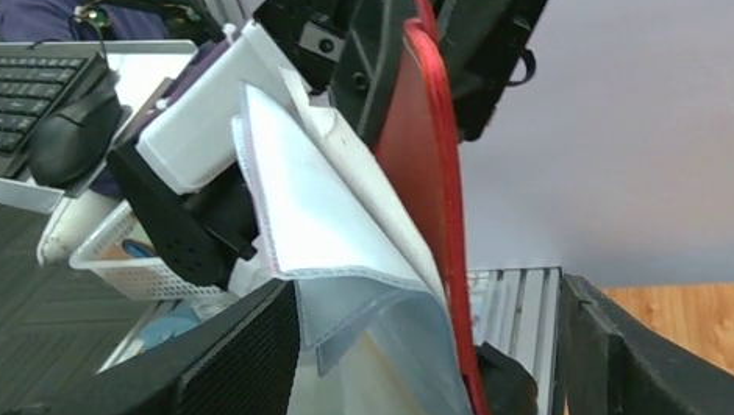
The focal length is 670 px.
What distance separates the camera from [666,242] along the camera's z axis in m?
0.751

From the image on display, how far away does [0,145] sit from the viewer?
0.636m

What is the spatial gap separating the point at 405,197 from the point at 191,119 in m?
0.311

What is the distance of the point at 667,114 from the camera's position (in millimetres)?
666

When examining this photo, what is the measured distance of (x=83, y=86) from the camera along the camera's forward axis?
653 millimetres

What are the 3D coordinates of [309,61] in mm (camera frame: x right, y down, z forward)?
(-29, -78, 367)

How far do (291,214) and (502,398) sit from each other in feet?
1.353

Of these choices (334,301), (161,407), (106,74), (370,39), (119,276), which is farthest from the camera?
(119,276)

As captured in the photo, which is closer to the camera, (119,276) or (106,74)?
(106,74)

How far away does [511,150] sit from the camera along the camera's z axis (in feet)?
2.453

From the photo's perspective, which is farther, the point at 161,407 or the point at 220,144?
the point at 220,144

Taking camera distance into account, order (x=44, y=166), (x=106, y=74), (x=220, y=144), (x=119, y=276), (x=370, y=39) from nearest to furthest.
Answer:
(x=370, y=39) → (x=220, y=144) → (x=44, y=166) → (x=106, y=74) → (x=119, y=276)

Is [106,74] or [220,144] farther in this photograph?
[106,74]

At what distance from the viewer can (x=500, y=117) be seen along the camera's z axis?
28.73 inches

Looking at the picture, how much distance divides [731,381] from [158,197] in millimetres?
462

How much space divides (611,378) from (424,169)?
81mm

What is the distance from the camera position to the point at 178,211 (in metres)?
0.504

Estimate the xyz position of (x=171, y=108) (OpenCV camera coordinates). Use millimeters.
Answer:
(-128, -66, 467)

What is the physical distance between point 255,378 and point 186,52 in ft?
1.877

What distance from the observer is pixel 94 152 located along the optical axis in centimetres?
57.4

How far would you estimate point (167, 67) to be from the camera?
2.085ft

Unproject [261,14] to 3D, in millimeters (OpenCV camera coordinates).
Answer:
(-55, -103, 368)

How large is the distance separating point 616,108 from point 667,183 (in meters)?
0.110
